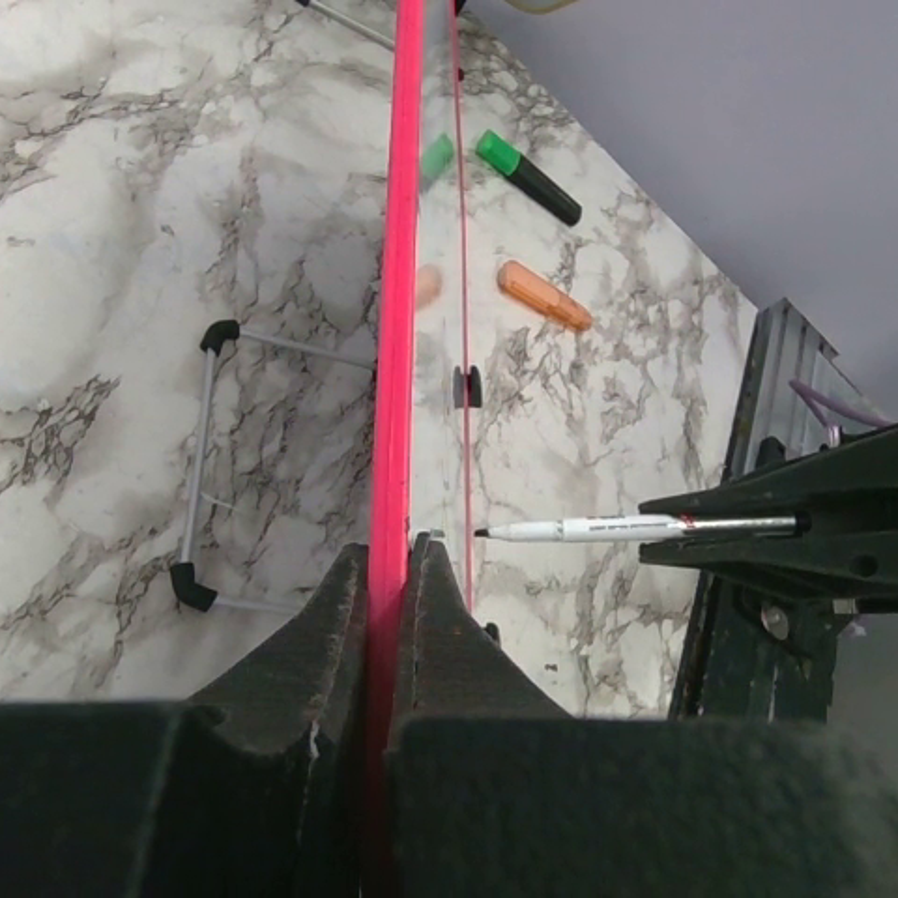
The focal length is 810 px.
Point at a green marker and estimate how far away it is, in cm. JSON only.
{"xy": [496, 150], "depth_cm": 64.4}
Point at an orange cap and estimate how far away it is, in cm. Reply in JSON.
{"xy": [524, 285], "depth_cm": 59.2}
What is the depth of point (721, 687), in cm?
53.7
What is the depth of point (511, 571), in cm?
48.4
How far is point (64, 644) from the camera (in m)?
0.328
